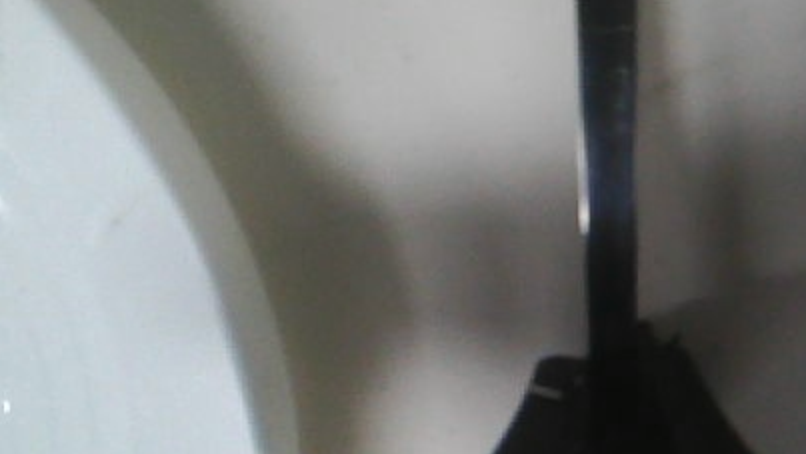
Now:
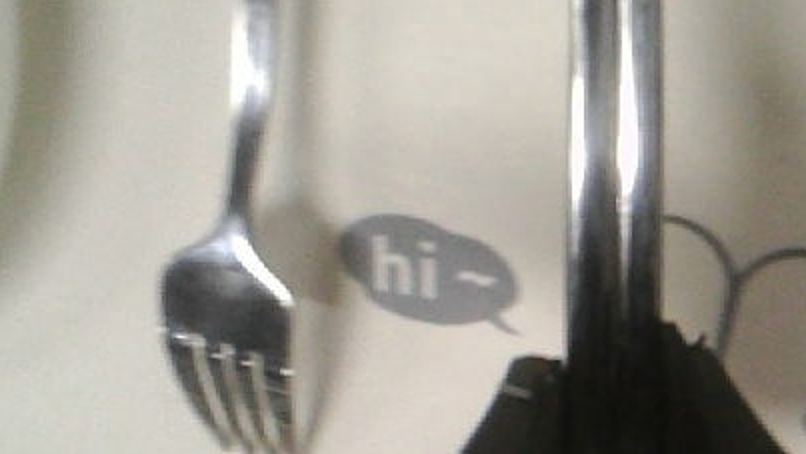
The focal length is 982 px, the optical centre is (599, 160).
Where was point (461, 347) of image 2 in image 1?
out of view
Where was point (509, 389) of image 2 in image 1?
on the gripper
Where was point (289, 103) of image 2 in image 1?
out of view
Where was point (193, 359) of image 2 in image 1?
out of view
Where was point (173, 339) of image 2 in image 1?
out of view
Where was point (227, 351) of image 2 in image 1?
out of view
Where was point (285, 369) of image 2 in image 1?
out of view
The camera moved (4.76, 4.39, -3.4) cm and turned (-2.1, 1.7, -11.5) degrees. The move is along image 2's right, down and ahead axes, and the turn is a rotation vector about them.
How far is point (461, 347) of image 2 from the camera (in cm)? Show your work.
Same point in image 1: out of view, so can't triangulate
Depth by eye ~ 16.7 cm
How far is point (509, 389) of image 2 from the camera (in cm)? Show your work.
Same point in image 1: it moves with the camera, so can't triangulate
Depth by eye ~ 10.3 cm
